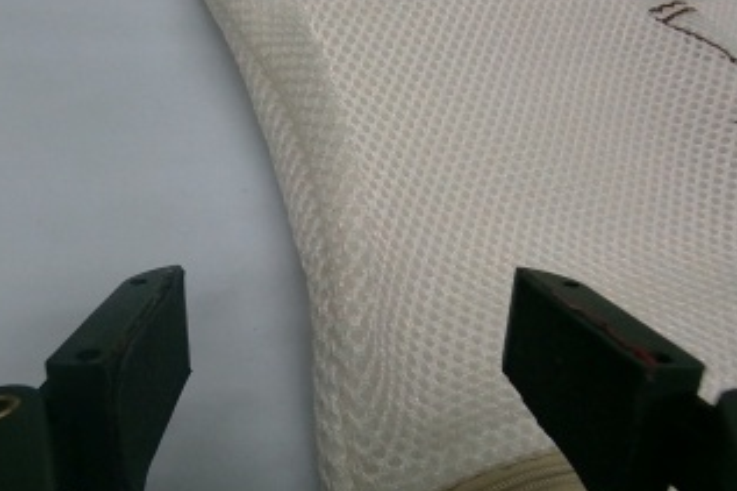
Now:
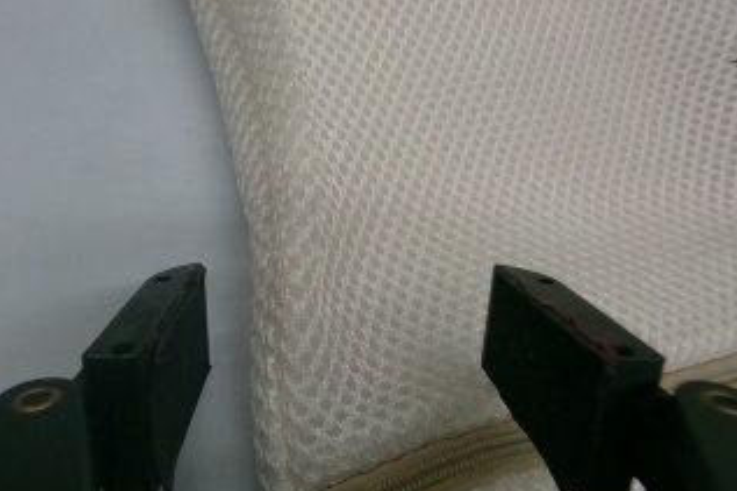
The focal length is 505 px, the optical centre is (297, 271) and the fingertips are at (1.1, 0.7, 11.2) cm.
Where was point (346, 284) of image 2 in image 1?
[396, 329]
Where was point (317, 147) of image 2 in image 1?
[364, 206]
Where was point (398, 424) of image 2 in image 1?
[452, 456]
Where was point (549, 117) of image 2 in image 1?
[570, 174]
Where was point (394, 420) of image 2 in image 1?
[447, 452]
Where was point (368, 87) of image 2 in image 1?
[405, 150]
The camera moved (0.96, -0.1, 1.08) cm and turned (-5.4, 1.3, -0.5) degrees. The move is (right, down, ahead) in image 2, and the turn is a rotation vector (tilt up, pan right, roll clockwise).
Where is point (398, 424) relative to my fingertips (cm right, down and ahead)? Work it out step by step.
Same point in image 1: (452, 456)
Lens distortion: small
With the camera's turn undone = (452, 456) rotated by (5.4, -1.3, 0.5) degrees = (434, 404)
Shift in x = 434 - 398 = 36 px
Pixels from centre = 434 - 297 = 137 px
Depth = (focal length * move right - pixels from centre * move ahead) / shift = (505 * 0.96 - 137 * 1.08) / 36 = (484.8 - 147.96) / 36 = 336.84 / 36 = 9.4 cm
Right of the camera = (x - centre x) * depth / focal length = (398 - 297) * 9.4 / 505 = 1.9 cm
Down from the camera = (y - centre y) * depth / focal length = (424 - 271) * 9.4 / 505 = 2.8 cm
From the fingertips = (right, down, depth) - fingertips = (1.9, 2.8, 9.4) - (1.1, 0.7, 11.2) = (0.8, 2.1, -1.8) cm
Between the fingers? maybe
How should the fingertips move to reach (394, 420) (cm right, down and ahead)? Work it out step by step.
Same point in image 1: (447, 452)
Lens distortion: small
With the camera's turn undone = (447, 452) rotated by (5.4, -1.3, 0.5) degrees = (429, 400)
Shift in x = 429 - 394 = 35 px
Pixels from centre = 429 - 297 = 132 px
Depth = (focal length * move right - pixels from centre * move ahead) / shift = (505 * 0.96 - 132 * 1.08) / 35 = (484.8 - 142.56) / 35 = 342.24 / 35 = 9.8 cm
Right of the camera = (x - centre x) * depth / focal length = (394 - 297) * 9.8 / 505 = 1.9 cm
Down from the camera = (y - centre y) * depth / focal length = (420 - 271) * 9.8 / 505 = 2.9 cm
From the fingertips = (right, down, depth) - fingertips = (1.9, 2.9, 9.8) - (1.1, 0.7, 11.2) = (0.8, 2.2, -1.4) cm
Between the fingers? maybe
